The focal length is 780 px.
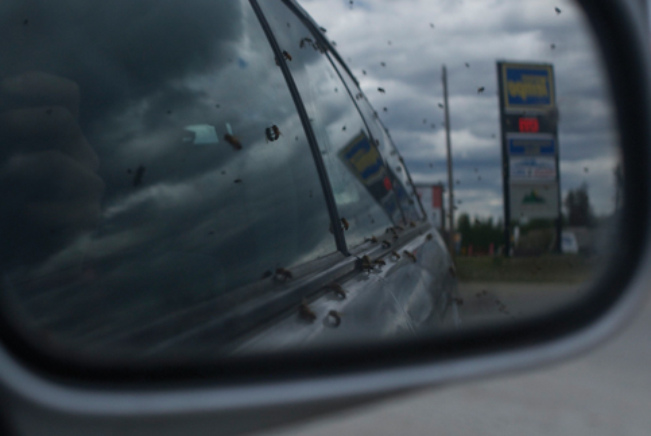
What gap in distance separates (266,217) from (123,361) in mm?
479

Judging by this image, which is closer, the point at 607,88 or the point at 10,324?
the point at 10,324

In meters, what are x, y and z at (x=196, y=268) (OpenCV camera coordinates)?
(-0.23, 0.09, 1.42)

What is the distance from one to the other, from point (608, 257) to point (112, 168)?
39.6 inches

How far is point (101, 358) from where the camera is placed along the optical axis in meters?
1.22

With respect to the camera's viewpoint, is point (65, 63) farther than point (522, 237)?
No

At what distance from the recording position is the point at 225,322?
54.8 inches

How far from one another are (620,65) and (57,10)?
3.56 ft

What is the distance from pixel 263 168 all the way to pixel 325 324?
0.36 meters

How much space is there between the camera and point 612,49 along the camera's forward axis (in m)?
1.60

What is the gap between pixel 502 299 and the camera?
5.12ft

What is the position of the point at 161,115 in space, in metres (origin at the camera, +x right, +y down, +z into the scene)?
(-0.30, -0.19, 1.43)

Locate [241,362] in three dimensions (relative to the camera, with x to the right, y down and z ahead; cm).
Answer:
(-14, 24, 132)

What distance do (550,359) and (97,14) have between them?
1.04 metres

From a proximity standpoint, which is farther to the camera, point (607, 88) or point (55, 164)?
point (607, 88)

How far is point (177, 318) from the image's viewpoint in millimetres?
1323

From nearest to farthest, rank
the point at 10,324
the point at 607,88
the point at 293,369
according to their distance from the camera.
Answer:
the point at 10,324, the point at 293,369, the point at 607,88

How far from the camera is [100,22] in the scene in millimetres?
1356

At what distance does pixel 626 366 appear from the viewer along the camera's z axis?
6000 mm

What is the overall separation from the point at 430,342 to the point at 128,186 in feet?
2.07

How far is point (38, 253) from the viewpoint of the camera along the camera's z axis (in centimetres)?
122

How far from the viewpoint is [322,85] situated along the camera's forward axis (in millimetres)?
1734

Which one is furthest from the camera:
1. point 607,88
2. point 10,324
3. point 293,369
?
point 607,88
